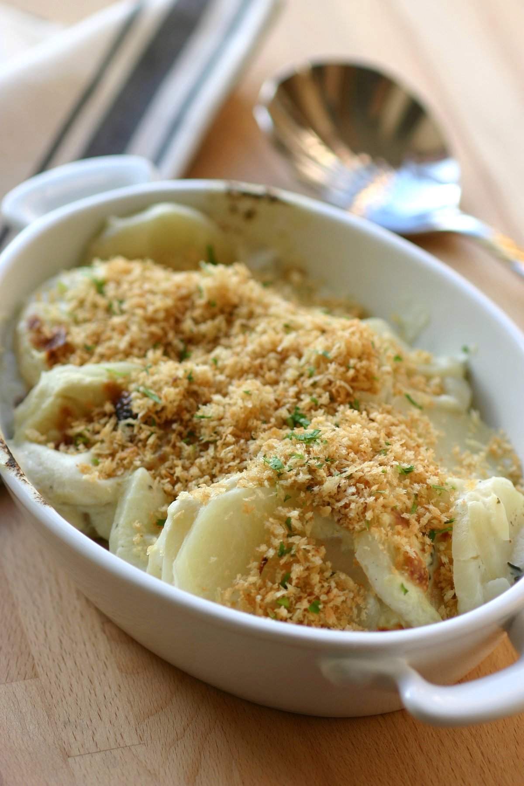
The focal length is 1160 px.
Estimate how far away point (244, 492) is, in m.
0.324
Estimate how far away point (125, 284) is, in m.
0.392
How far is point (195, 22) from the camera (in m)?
0.509
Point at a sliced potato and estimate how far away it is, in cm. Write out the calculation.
Location: (164, 238)
Endpoints: (97, 236), (230, 241)
Size in the image = √((230 - 97)² + (241 - 236)²) = 133 px
Actual size ≈ 4.8 cm
Depth = focal length × actual size / size in the image = 1160 × 4.8 / 133 = 41.9 cm
